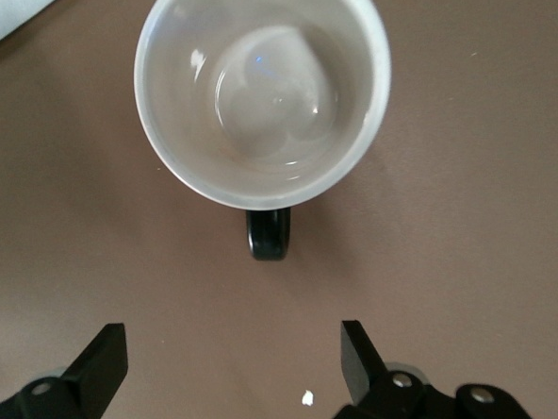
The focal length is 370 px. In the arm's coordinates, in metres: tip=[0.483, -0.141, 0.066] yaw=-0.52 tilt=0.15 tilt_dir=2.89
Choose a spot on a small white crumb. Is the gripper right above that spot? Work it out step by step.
Small white crumb: at (307, 399)
Spot straight below the gripper: (257, 269)
Gap right in the picture ~ 0.034 m
Gap up in the picture ~ -0.089 m
Picture right, in the arm's axes = (cos(yaw), sin(yaw)) = (cos(-0.52), sin(-0.52)) = (0.868, -0.497)
Picture up, in the arm's axes = (-sin(yaw), cos(yaw)) = (0.497, 0.868)
Move = gap right * picture right + gap up * picture up = 0.034 * (0.868, -0.497) + (-0.089) * (0.497, 0.868) = (-0.015, -0.094) m
Goal = tip + move = (0.483, -0.141) + (-0.015, -0.094) = (0.468, -0.235) m
Length of the move = sqrt((-0.015)**2 + (-0.094)**2) = 0.095 m
Lined up (within 0.02 m)? 0.095 >= 0.02, so no
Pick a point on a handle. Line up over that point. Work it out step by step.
Handle: at (268, 226)
Spot straight below the gripper: (257, 269)
Gap right in the picture ~ 0.012 m
Gap up in the picture ~ 0.038 m
Picture right, in the arm's axes = (cos(yaw), sin(yaw)) = (cos(-0.52), sin(-0.52)) = (0.868, -0.497)
Picture up, in the arm's axes = (-sin(yaw), cos(yaw)) = (0.497, 0.868)
Move = gap right * picture right + gap up * picture up = 0.012 * (0.868, -0.497) + 0.038 * (0.497, 0.868) = (0.029, 0.027) m
Goal = tip + move = (0.483, -0.141) + (0.029, 0.027) = (0.512, -0.114) m
Length of the move = sqrt(0.029**2 + 0.027**2) = 0.040 m
Lined up before moving (within 0.02 m)? 0.040 >= 0.02, so no
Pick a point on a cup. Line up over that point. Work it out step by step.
Cup: at (263, 60)
Spot straight below the gripper: (257, 269)
Gap right in the picture ~ 0.005 m
Gap up in the picture ~ 0.128 m
Picture right, in the arm's axes = (cos(yaw), sin(yaw)) = (cos(-0.52), sin(-0.52)) = (0.868, -0.497)
Picture up, in the arm's axes = (-sin(yaw), cos(yaw)) = (0.497, 0.868)
Move = gap right * picture right + gap up * picture up = 0.005 * (0.868, -0.497) + 0.128 * (0.497, 0.868) = (0.068, 0.109) m
Goal = tip + move = (0.483, -0.141) + (0.068, 0.109) = (0.551, -0.032) m
Length of the move = sqrt(0.068**2 + 0.109**2) = 0.128 m
Lined up before moving (within 0.02 m)? 0.128 >= 0.02, so no
